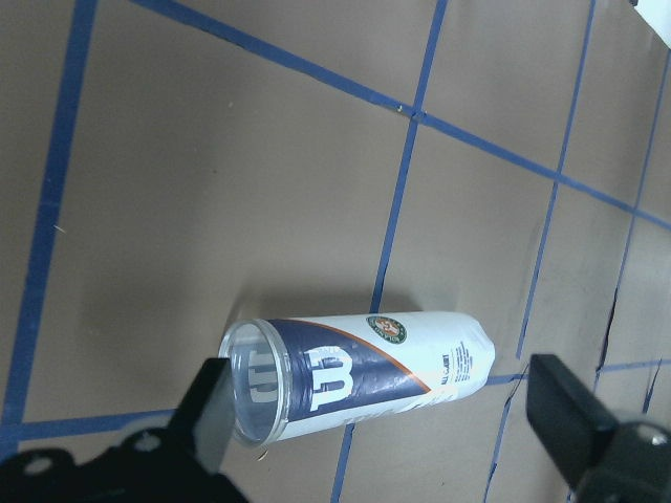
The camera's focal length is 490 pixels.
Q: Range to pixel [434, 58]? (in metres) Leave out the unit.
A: 0.402
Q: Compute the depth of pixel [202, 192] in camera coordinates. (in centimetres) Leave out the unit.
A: 29.7
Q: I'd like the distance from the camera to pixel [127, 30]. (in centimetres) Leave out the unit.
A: 25.7
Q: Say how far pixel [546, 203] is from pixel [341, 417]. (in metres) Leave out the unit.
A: 0.370
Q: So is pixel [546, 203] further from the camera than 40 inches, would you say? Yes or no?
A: no
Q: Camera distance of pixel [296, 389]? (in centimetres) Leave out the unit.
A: 27.2
